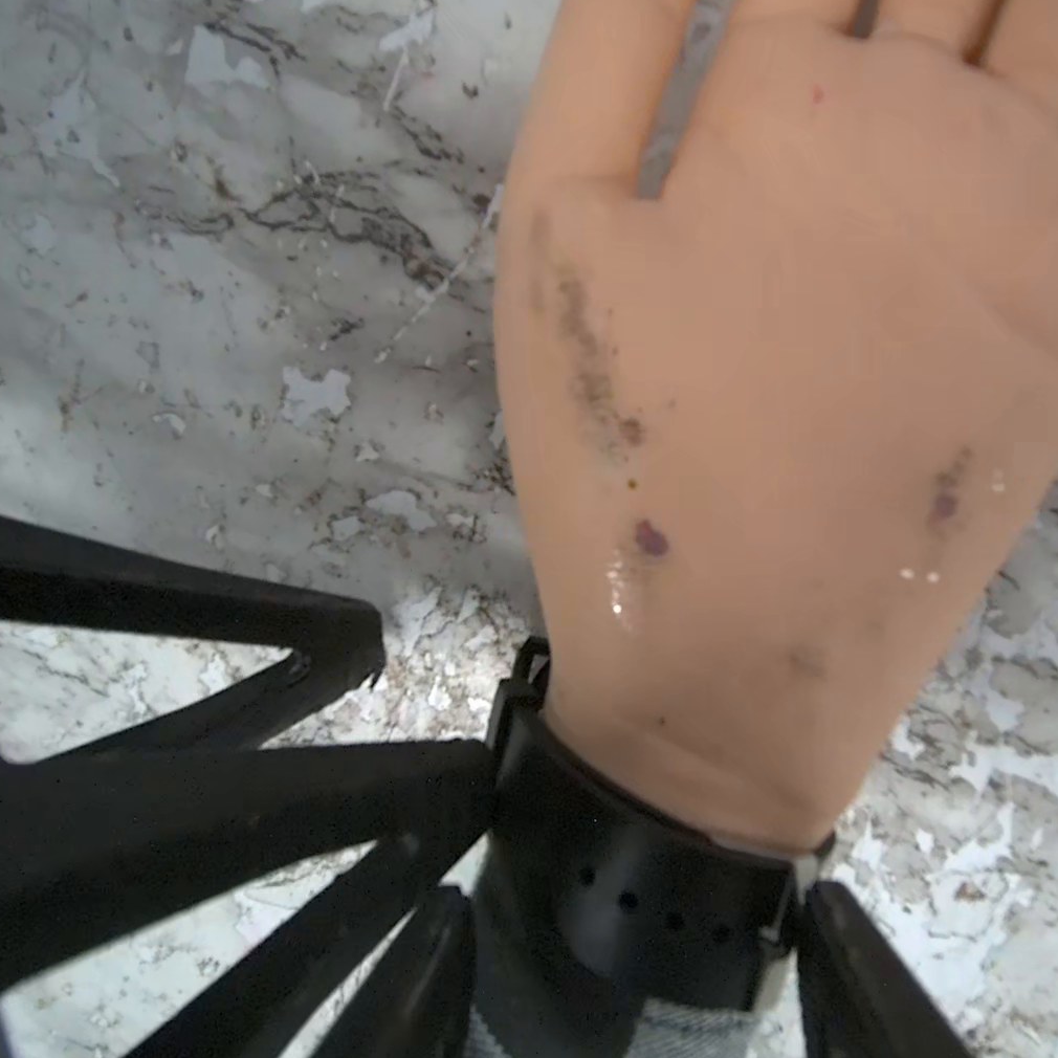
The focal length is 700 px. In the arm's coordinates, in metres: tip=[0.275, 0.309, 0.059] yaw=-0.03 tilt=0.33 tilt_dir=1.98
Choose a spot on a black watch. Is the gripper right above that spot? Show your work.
Black watch: pixel (663, 907)
Spot straight below the gripper: (657, 747)
Gap right in the image ≈ 0.006 m
Gap up in the image ≈ 0.004 m
Image right, in the arm's axes = (cos(yaw), sin(yaw)) = (cos(-0.03), sin(-0.03)) = (1.000, -0.030)
Image up, in the arm's axes = (-sin(yaw), cos(yaw)) = (0.030, 1.000)
Move = gap right * image right + gap up * image up = 0.006 * (1.000, -0.030) + 0.004 * (0.030, 1.000) = (0.006, 0.004) m
Goal = tip + move = (0.275, 0.309) + (0.006, 0.004) = (0.281, 0.313) m
Distance to move = sqrt(0.006^2 + 0.004^2) = 0.007 m
Lined up (within 0.02 m)? 0.007 < 0.02, so yes
